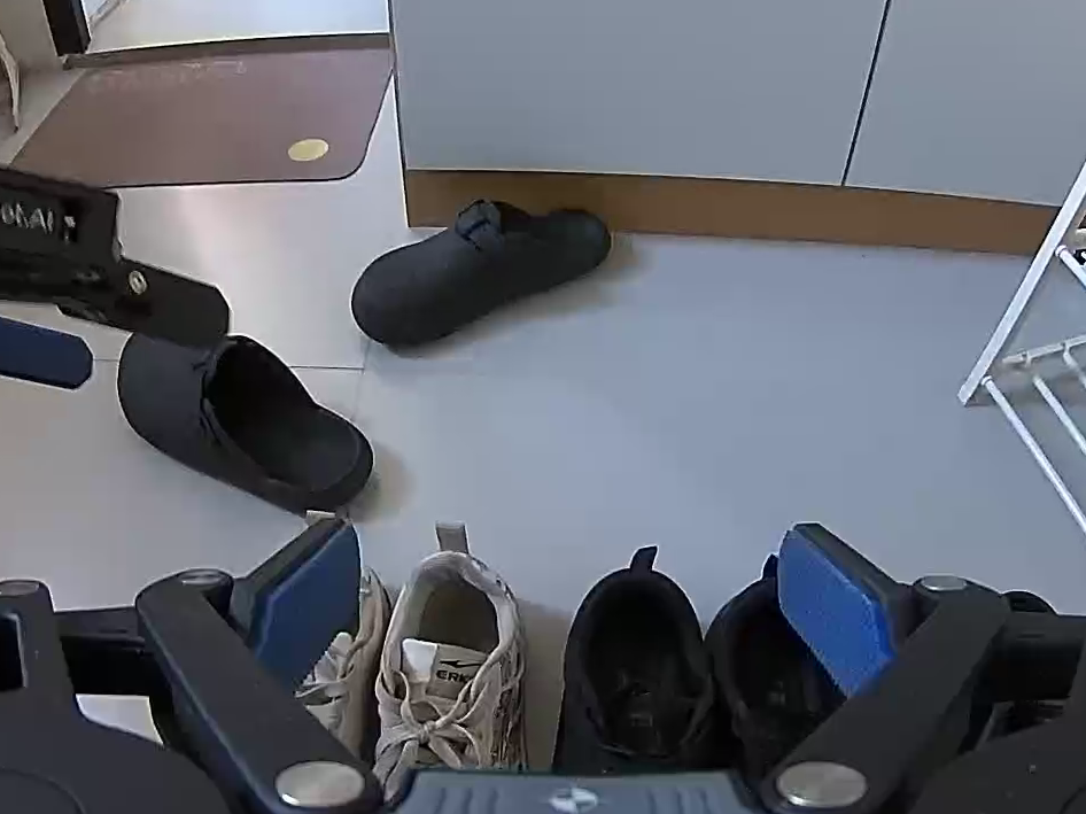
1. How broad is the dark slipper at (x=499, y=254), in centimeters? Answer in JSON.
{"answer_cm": 10.2}
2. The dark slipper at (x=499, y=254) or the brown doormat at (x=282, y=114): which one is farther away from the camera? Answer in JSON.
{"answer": "brown doormat"}
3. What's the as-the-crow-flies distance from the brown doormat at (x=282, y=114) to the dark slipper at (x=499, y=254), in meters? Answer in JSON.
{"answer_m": 0.547}
